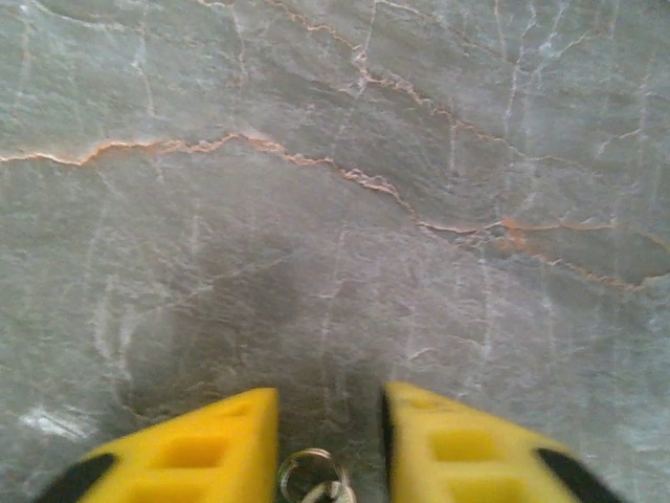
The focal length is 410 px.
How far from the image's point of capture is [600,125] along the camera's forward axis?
0.12 metres

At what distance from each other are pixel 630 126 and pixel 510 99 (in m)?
0.04

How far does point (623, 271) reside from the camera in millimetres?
119

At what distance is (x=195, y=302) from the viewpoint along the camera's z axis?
9.2 centimetres

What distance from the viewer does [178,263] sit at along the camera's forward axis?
92 mm

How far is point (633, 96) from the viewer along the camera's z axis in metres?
0.12

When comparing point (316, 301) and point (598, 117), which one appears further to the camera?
point (598, 117)

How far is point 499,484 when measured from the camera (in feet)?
0.19

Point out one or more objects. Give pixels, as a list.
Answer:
- silvery key ring [311, 485]

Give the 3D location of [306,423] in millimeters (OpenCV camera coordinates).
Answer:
(-6, 40, 96)

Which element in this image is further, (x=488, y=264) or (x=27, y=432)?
(x=488, y=264)

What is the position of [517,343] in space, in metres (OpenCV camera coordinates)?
(0.050, 0.024, 0.110)

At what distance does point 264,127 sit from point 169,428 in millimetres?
67

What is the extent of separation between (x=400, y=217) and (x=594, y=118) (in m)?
0.07

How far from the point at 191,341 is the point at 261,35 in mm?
74

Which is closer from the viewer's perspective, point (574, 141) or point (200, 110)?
point (200, 110)

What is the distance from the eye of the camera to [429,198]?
107 millimetres

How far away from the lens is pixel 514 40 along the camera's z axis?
0.12m
